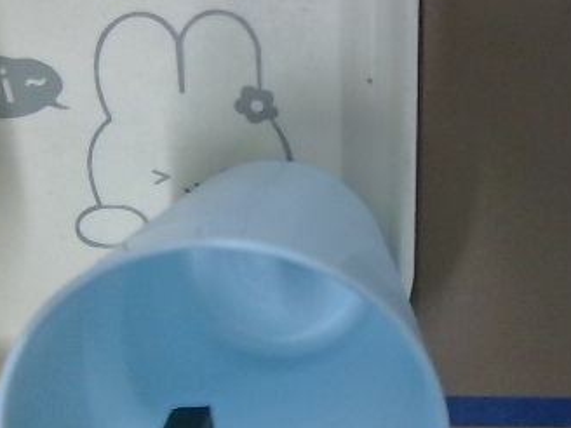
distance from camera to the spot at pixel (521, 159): 8.0 in
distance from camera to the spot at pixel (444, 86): 7.8 in
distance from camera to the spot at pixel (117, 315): 7.2 in
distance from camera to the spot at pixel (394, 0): 7.5 in
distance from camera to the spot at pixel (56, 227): 8.7 in
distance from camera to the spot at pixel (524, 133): 7.9 in
